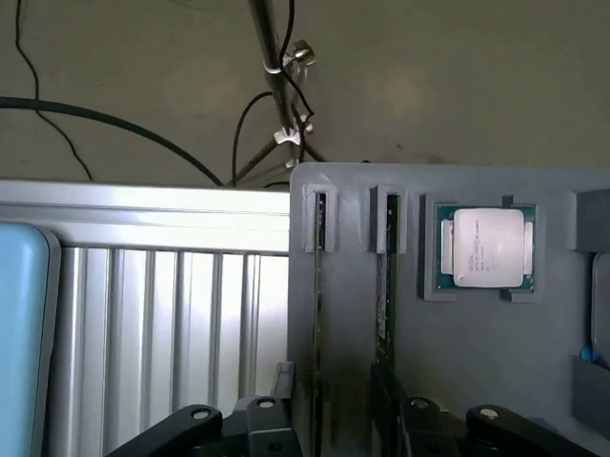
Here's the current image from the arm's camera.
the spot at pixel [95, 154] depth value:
41.9 inches
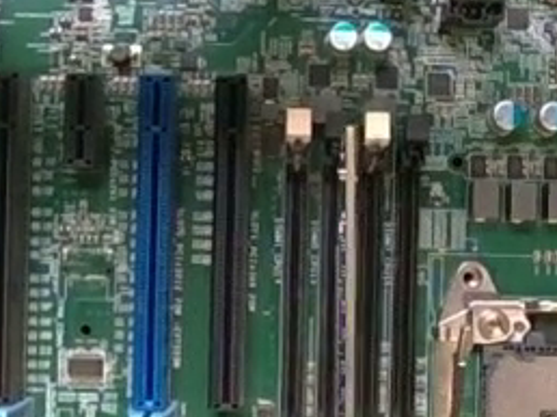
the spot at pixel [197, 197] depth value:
9.4 inches
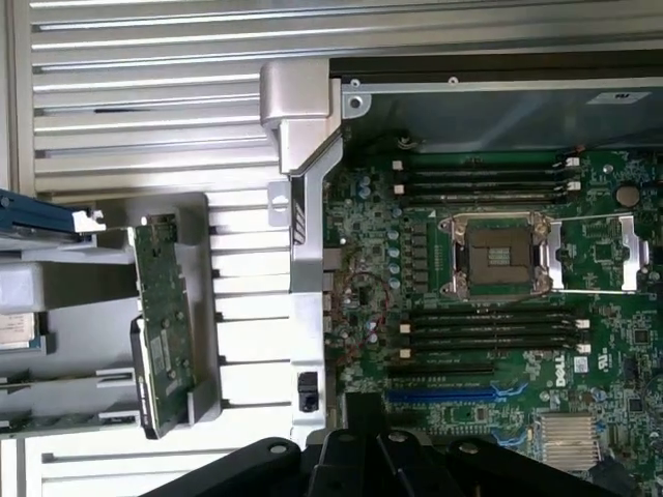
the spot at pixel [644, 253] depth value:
11.6 inches
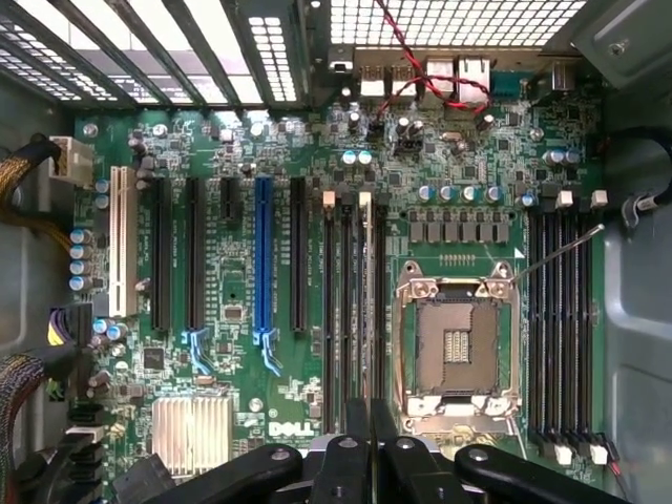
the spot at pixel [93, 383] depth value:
9.2 inches
